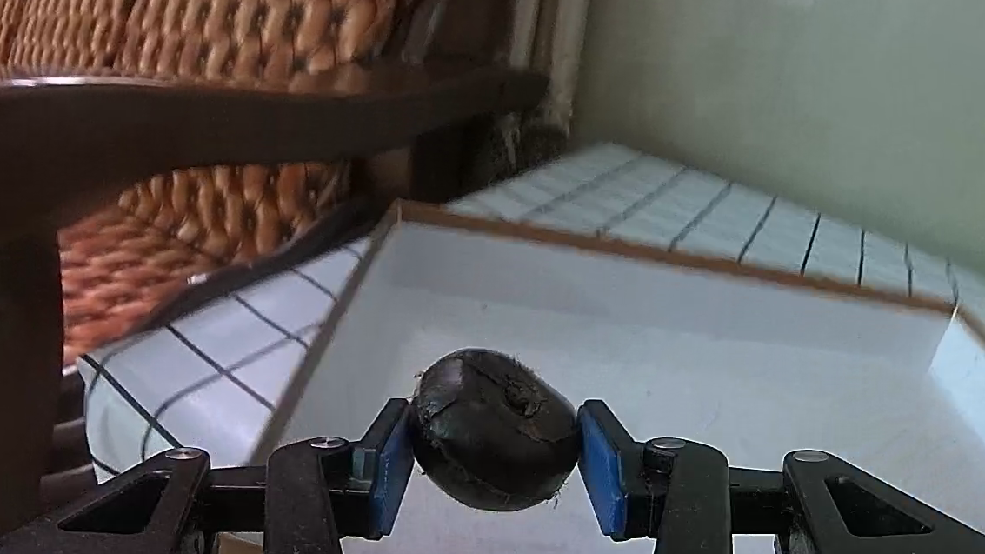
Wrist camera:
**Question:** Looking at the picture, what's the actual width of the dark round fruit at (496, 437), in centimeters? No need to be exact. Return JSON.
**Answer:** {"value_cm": 4}

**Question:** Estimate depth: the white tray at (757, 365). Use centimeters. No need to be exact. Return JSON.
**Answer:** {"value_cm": 31}

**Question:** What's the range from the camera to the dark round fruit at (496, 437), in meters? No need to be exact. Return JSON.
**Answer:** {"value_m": 0.13}

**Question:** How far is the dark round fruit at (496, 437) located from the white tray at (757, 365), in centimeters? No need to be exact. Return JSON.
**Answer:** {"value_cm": 23}

